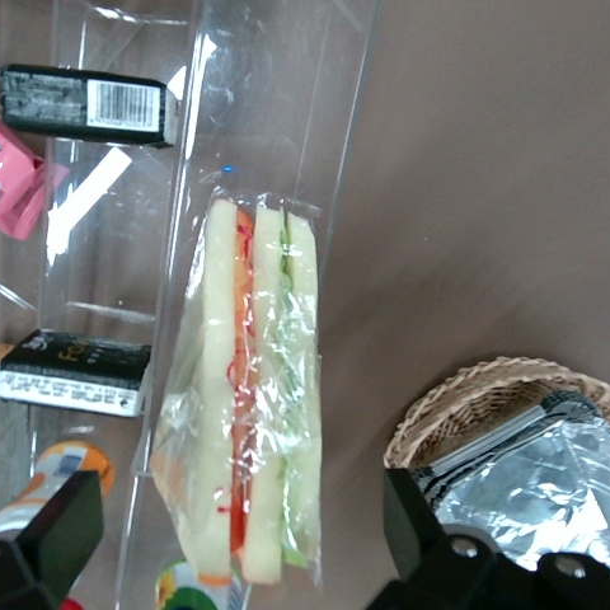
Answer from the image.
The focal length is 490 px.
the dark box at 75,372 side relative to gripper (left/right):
left
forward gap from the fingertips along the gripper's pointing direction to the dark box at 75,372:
4 inches
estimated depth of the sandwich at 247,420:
7 inches
